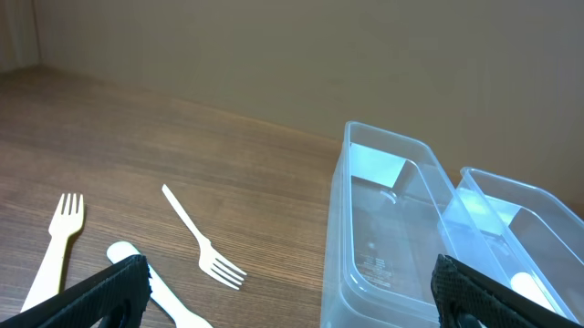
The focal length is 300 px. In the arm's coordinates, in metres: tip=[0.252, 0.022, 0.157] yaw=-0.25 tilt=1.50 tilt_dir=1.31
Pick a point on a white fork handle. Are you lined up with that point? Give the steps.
White fork handle: pixel (46, 286)
Where the gripper would land if lowered straight down: below the picture
Error right in the picture ≈ -0.158 m
Error up in the picture ≈ 0.084 m
Picture right, in the arm's axes = (cos(yaw), sin(yaw)) = (cos(-0.25), sin(-0.25)) = (0.969, -0.247)
Picture up, in the arm's axes = (-sin(yaw), cos(yaw)) = (0.247, 0.969)
Move = error right × picture right + error up × picture up = -0.158 × (0.969, -0.247) + 0.084 × (0.247, 0.969) = (-0.132, 0.120) m
Target = tip + move = (0.252, 0.022) + (-0.132, 0.120) = (0.120, 0.142) m
Length of the move = √((-0.132)² + 0.120²) = 0.178 m
Lined up (within 0.02 m)? 0.178 ≥ 0.02, so no
